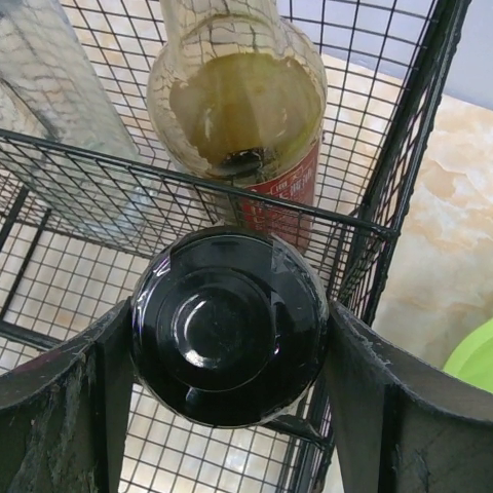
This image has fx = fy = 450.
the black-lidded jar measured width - 53 millimetres
